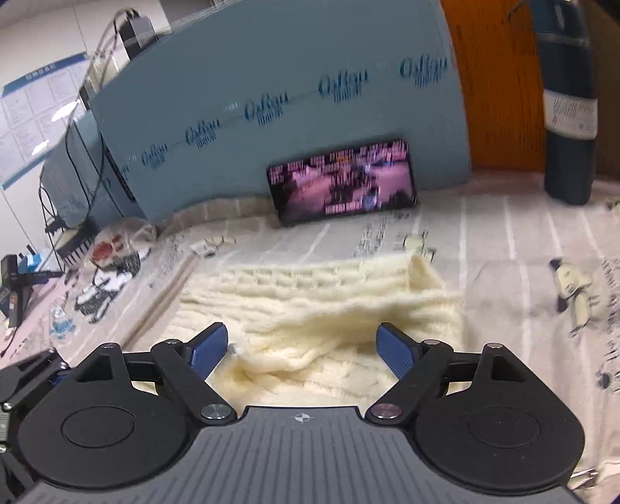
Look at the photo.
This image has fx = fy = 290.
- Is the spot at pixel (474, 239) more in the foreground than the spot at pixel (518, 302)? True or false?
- false
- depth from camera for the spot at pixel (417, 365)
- 0.077 m
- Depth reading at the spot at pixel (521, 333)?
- 0.133 m
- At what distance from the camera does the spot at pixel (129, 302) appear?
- 0.313 m
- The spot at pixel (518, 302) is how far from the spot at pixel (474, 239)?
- 0.087 m
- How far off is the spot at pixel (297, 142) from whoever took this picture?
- 0.309 m
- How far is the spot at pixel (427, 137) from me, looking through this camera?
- 0.275 m
